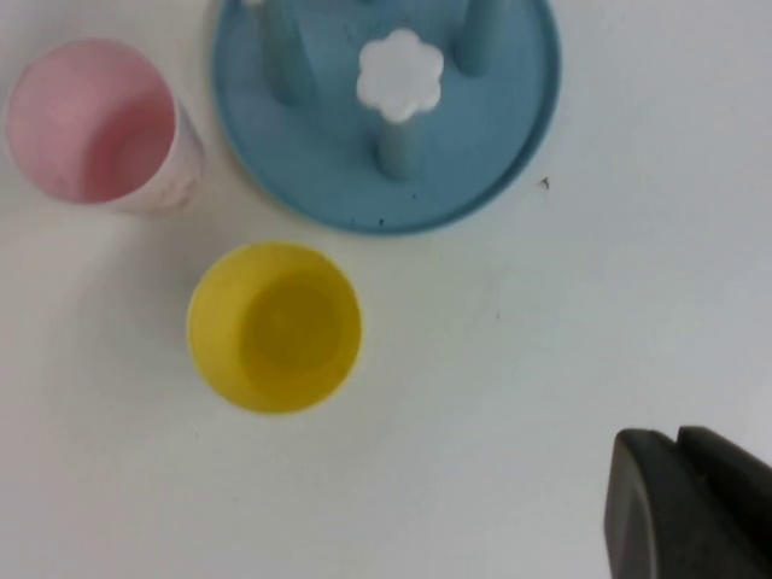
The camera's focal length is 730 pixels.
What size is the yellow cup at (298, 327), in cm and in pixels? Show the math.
Real size ≈ 8.6 cm
Edges: (187, 327), (360, 327)
Apparent size = 360 - 187 = 173 px
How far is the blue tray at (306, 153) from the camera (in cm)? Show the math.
Real size ≈ 18.9 cm
Edges: (220, 117), (551, 117)
Apparent size = 551 - 220 = 331 px
Depth = focal length * real size / apparent size = 730 * 18.9 / 331 = 41.7 cm
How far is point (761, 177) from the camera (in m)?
0.41
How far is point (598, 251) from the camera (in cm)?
41.3
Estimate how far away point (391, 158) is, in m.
0.37
